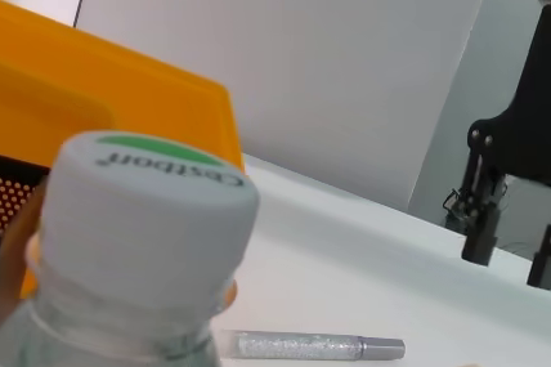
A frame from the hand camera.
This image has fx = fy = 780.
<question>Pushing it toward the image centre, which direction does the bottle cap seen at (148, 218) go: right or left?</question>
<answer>right</answer>
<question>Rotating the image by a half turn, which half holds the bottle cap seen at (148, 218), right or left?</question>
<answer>right</answer>
